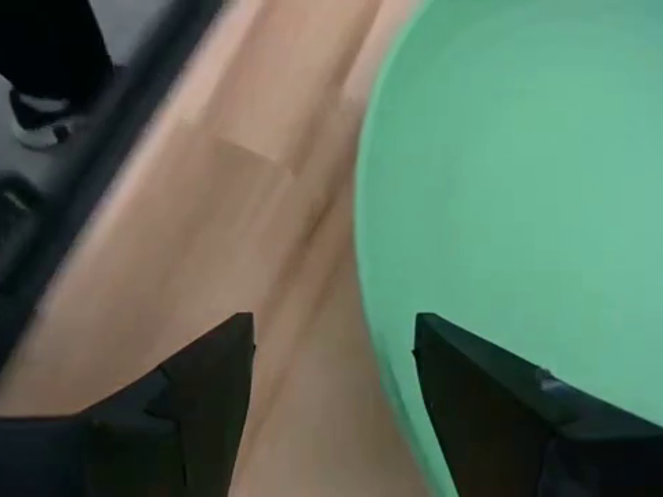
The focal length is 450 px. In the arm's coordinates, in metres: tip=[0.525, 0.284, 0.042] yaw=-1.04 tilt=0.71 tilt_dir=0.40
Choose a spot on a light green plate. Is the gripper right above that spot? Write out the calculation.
Light green plate: at (544, 188)
Spot straight below the gripper: (309, 347)
Error right in the image ≈ 0.090 m
Error up in the image ≈ 0.061 m
Image right, in the arm's axes = (cos(yaw), sin(yaw)) = (cos(-1.04), sin(-1.04)) = (0.506, -0.862)
Image up, in the arm's axes = (-sin(yaw), cos(yaw)) = (0.862, 0.506)
Move = error right · image right + error up · image up = 0.090 · (0.506, -0.862) + 0.061 · (0.862, 0.506) = (0.098, -0.047) m
Target = tip + move = (0.525, 0.284) + (0.098, -0.047) = (0.623, 0.237) m
Distance to move = √(0.098² + (-0.047)²) = 0.109 m
Lined up (within 0.02 m)? 0.109 ≥ 0.02, so no
